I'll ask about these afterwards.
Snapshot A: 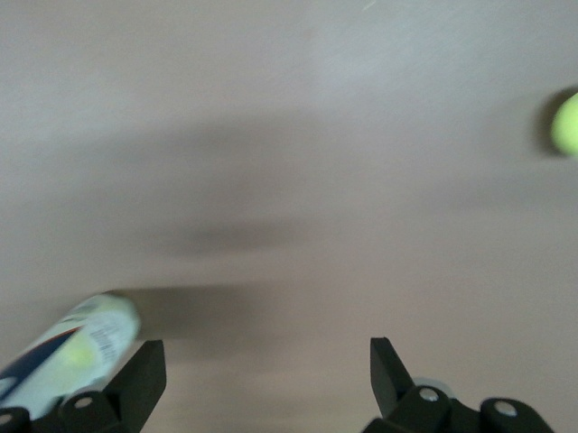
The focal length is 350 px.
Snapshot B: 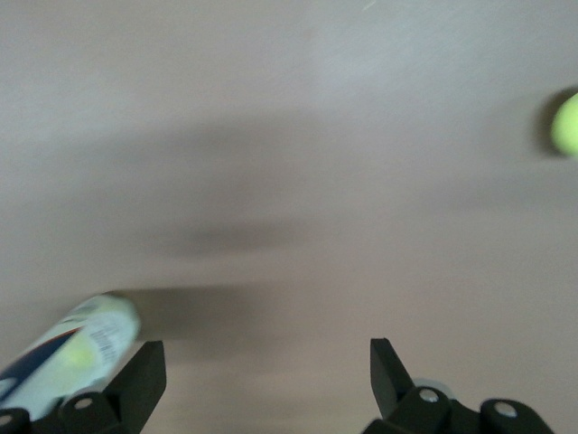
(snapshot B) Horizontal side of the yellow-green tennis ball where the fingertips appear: left
